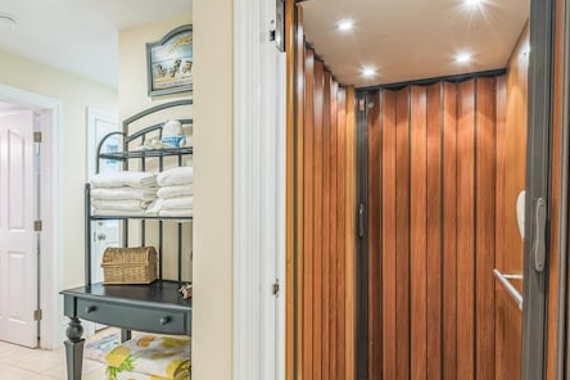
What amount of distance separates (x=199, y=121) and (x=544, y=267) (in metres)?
1.28

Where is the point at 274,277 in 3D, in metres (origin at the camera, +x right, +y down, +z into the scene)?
(-0.05, 0.34, 1.42)

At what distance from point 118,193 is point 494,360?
2513mm

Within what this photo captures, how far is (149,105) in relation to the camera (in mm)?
2515

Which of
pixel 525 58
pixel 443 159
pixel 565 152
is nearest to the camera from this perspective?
pixel 565 152

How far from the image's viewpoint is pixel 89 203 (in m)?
2.21

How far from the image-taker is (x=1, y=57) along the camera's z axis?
2.94m

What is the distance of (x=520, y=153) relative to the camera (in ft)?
5.90

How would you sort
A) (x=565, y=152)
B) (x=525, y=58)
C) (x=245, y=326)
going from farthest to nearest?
(x=525, y=58) → (x=245, y=326) → (x=565, y=152)

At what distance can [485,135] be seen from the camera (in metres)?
2.46

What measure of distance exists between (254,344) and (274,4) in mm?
1266

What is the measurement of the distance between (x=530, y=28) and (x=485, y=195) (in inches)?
55.9

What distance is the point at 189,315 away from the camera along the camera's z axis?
5.48 feet

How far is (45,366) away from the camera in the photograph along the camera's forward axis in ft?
9.37

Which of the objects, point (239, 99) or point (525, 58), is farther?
point (525, 58)

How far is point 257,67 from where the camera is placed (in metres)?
1.39

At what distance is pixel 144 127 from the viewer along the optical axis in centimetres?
251

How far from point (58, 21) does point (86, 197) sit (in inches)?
50.5

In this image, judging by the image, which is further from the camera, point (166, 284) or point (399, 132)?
point (399, 132)

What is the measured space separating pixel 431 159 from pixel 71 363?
98.9 inches

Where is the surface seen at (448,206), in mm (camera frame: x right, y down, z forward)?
(1077, 111, 2556)

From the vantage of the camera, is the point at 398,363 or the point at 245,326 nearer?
the point at 245,326

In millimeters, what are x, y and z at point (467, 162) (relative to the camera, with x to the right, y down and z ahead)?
(1169, -173, 2499)
